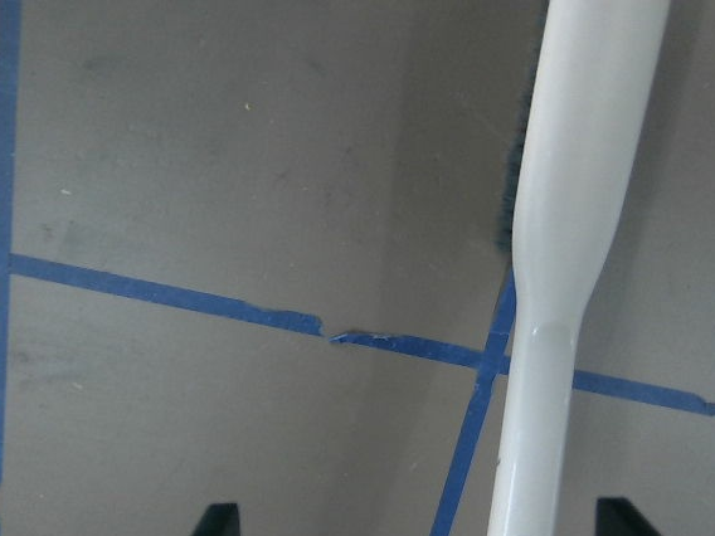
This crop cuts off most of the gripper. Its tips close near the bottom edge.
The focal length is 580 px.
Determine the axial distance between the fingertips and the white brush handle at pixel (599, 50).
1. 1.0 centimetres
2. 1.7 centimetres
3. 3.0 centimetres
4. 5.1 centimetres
4
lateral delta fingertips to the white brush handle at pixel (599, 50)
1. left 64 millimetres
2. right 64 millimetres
2
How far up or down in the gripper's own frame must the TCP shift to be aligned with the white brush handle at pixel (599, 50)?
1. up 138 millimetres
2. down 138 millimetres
1
